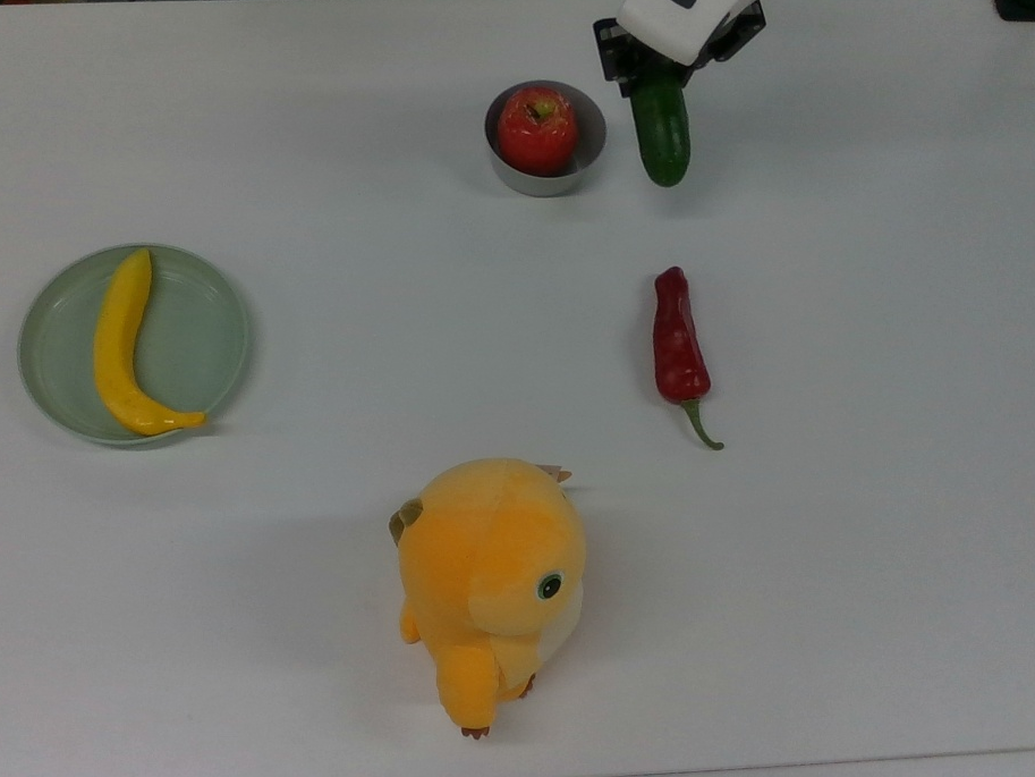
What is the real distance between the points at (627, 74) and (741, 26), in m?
0.10
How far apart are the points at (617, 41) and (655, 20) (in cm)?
12.6
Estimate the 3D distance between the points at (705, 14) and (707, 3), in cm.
0.7
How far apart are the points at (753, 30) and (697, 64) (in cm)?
5.6
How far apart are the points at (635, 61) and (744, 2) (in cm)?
14.9
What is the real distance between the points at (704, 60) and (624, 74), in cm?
6.8
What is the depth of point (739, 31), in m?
0.82
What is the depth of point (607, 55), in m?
0.82
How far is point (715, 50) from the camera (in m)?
0.86
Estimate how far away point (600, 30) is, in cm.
81.2
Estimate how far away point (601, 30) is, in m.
0.81
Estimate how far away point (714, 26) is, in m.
0.69
